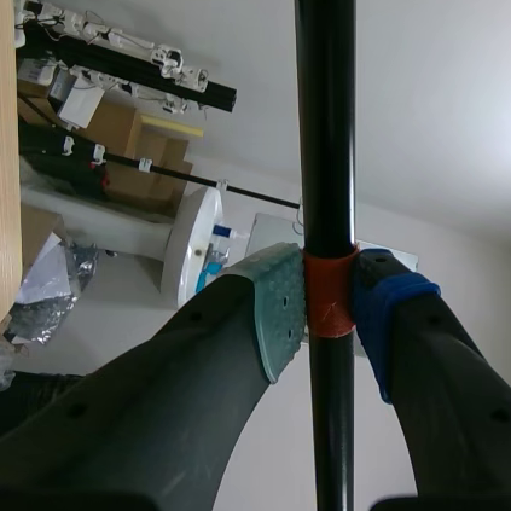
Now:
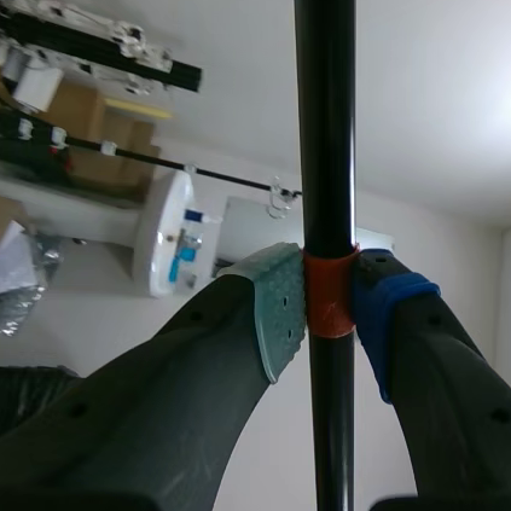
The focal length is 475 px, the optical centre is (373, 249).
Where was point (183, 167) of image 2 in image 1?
[215, 184]
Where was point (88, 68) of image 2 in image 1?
[129, 88]
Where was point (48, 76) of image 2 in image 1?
[91, 95]
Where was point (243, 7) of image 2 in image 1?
[277, 31]
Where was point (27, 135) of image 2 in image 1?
[69, 151]
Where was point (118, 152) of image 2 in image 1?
[153, 169]
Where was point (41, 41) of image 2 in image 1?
[87, 63]
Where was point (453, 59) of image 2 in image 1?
[482, 83]
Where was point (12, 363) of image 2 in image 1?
[44, 370]
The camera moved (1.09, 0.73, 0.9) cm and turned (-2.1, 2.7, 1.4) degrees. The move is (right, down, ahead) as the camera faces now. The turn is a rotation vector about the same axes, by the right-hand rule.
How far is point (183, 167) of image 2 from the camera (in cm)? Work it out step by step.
In image 1: (215, 184)
Lens distortion: small
Corrected for the turn = (215, 184) rotated by (2.1, -2.7, -1.4) degrees = (187, 169)
Shift in x = 187 - 183 = 4 px, too small to triangulate
Estimated depth: about 156.6 cm
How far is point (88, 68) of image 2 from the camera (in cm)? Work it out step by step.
In image 1: (129, 88)
Lens distortion: small
Corrected for the turn = (129, 88) rotated by (2.1, -2.7, -1.4) degrees = (92, 70)
Shift in x = 92 - 88 = 4 px, too small to triangulate
Estimated depth: about 163.0 cm
